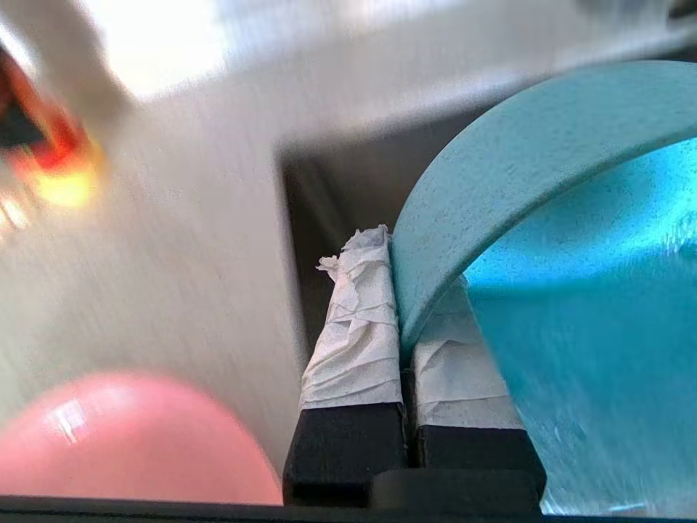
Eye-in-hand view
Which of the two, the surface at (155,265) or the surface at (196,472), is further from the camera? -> the surface at (155,265)
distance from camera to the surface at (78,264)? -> 334 mm
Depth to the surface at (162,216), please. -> 340 mm
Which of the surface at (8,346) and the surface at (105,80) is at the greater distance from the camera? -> the surface at (105,80)
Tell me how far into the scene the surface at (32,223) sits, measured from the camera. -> 361 mm
